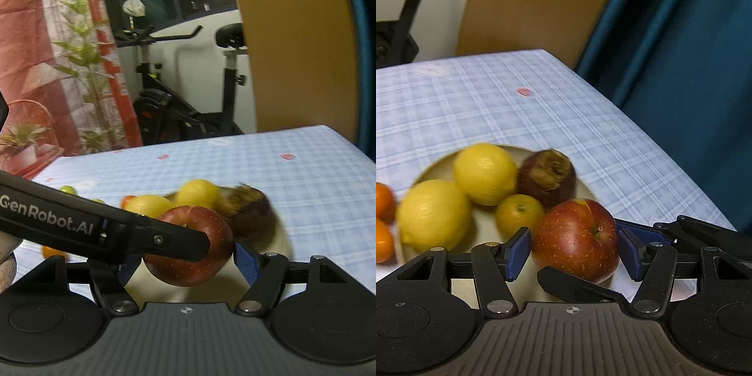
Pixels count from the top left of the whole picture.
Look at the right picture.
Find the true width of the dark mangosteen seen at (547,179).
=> 2 in
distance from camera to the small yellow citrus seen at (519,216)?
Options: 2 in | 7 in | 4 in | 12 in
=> 7 in
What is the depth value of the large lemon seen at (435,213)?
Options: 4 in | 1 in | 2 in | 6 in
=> 6 in
